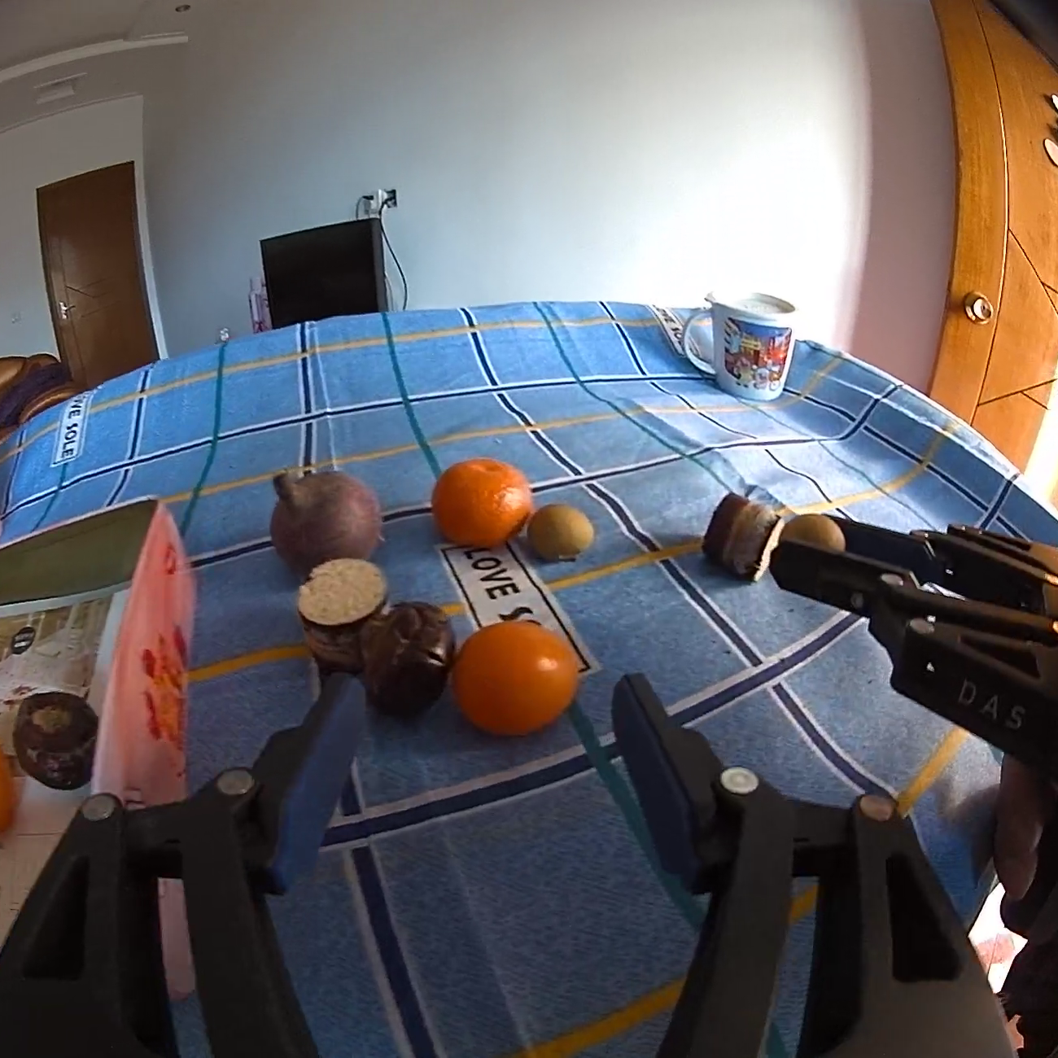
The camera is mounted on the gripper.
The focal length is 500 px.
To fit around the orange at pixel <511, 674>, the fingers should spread 4 cm.
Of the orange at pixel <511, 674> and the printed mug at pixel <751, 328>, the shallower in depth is the orange.
